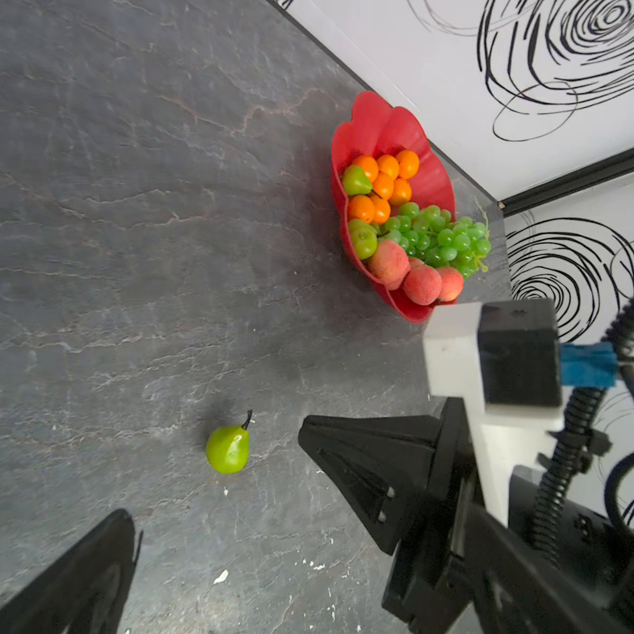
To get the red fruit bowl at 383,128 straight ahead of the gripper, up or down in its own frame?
up
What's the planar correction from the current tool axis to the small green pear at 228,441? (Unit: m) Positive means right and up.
-0.049, -0.094
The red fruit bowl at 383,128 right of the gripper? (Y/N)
Y
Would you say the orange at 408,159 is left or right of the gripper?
right
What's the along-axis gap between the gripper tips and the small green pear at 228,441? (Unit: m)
0.127
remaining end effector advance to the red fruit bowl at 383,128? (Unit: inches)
16.5
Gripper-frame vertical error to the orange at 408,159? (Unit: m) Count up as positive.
0.058
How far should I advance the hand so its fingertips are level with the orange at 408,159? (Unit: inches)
16.6
